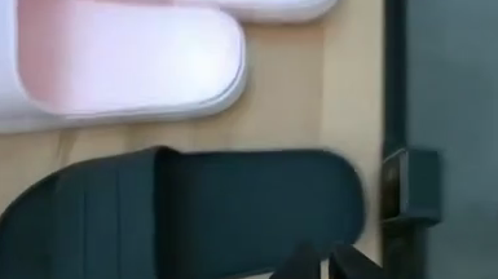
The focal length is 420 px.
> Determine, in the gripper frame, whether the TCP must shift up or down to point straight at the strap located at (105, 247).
Shift down.
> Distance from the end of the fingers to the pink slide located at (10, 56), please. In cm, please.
Something like 24.0 centimeters.
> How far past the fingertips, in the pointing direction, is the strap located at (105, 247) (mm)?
104 millimeters ahead.
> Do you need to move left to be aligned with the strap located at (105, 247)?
yes
